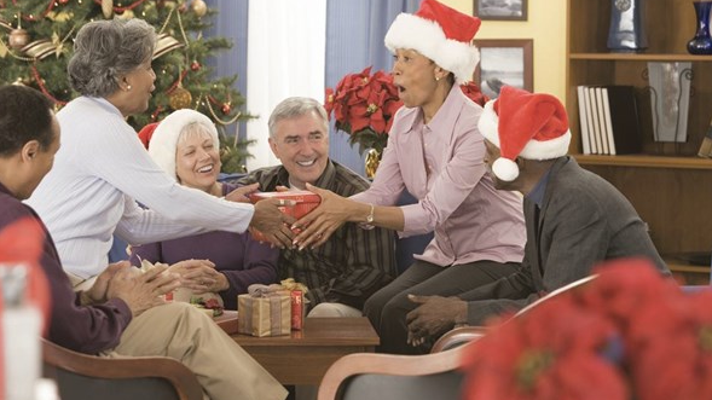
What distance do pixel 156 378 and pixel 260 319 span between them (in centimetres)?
72

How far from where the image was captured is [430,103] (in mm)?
4161

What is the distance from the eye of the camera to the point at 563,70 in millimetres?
7135

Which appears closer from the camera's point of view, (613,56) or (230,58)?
(613,56)

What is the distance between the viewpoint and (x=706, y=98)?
564cm

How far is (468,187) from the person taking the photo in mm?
3966

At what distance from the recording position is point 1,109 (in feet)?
7.91

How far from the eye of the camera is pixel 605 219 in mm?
3056

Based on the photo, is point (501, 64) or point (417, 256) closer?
point (417, 256)

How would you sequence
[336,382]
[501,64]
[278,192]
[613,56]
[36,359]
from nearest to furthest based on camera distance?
[36,359]
[336,382]
[278,192]
[613,56]
[501,64]

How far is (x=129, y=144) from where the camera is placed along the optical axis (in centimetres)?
333

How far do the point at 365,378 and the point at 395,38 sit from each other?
210 cm

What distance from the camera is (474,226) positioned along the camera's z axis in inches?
161

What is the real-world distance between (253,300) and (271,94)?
4.12 m

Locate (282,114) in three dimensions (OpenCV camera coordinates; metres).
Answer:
(-0.26, -0.30, 4.37)

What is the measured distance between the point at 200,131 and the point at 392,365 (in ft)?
6.78

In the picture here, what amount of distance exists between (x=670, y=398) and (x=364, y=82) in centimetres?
383

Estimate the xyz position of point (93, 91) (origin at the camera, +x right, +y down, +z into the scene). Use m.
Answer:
(-0.74, -0.30, 3.45)

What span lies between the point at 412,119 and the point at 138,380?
1.89m

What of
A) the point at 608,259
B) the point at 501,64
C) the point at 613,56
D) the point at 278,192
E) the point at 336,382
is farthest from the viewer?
the point at 501,64

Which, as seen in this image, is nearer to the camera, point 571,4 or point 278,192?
point 278,192

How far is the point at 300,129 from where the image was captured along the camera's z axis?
4.32m

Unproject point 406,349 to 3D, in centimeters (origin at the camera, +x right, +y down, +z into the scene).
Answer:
(17, 49, 405)
